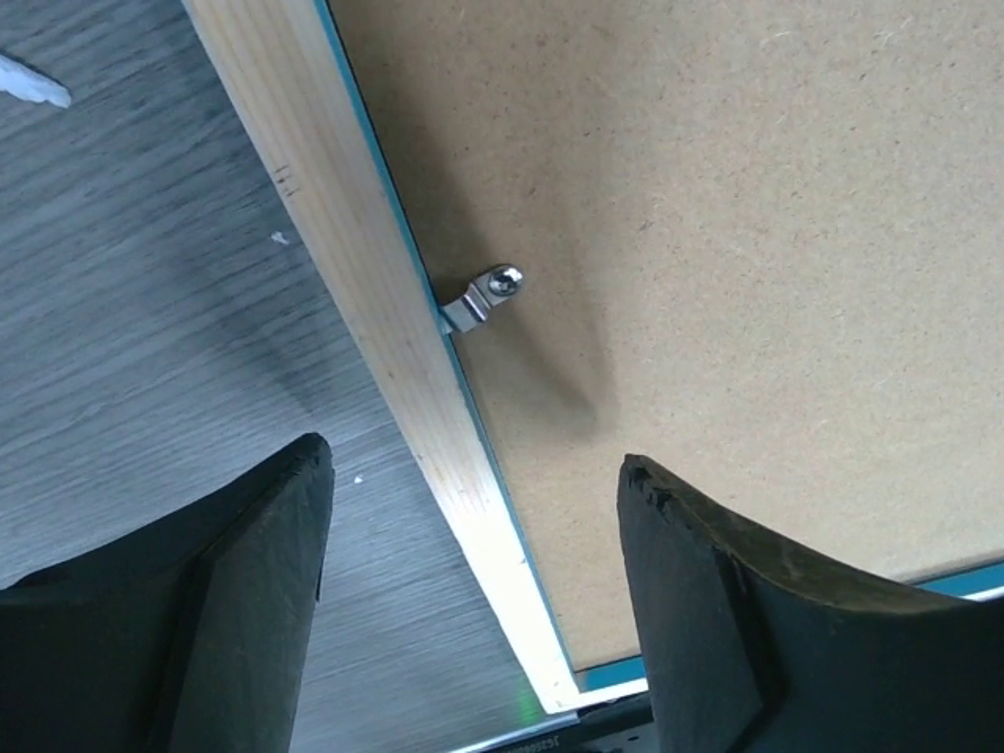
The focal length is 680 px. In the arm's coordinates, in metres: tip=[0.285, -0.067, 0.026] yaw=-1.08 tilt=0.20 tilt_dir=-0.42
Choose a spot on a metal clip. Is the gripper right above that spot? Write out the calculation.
Metal clip: pixel (496, 286)
Where the gripper would land: (474, 461)
Gap right in the picture ≈ 0.005 m
Gap up in the picture ≈ 0.041 m
Picture right, in the arm's axes = (cos(yaw), sin(yaw)) = (cos(-1.08), sin(-1.08)) = (0.471, -0.882)
Picture up, in the arm's axes = (-sin(yaw), cos(yaw)) = (0.882, 0.471)
Move = gap right · picture right + gap up · picture up = 0.005 · (0.471, -0.882) + 0.041 · (0.882, 0.471) = (0.039, 0.015) m
Goal = tip + move = (0.285, -0.067) + (0.039, 0.015) = (0.324, -0.052) m
Distance to move = √(0.039² + 0.015²) = 0.042 m
Lined up (within 0.02 m)? 0.042 ≥ 0.02, so no
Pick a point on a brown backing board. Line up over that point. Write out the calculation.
Brown backing board: pixel (810, 196)
Where the gripper would land: (474, 461)
Gap right in the picture ≈ 0.065 m
Gap up in the picture ≈ 0.055 m
Picture right, in the arm's axes = (cos(yaw), sin(yaw)) = (cos(-1.08), sin(-1.08)) = (0.471, -0.882)
Picture up, in the arm's axes = (-sin(yaw), cos(yaw)) = (0.882, 0.471)
Move = gap right · picture right + gap up · picture up = 0.065 · (0.471, -0.882) + 0.055 · (0.882, 0.471) = (0.079, -0.031) m
Goal = tip + move = (0.285, -0.067) + (0.079, -0.031) = (0.364, -0.098) m
Distance to move = √(0.079² + (-0.031)²) = 0.085 m
Lined up before moving (within 0.02 m)? 0.085 ≥ 0.02, so no
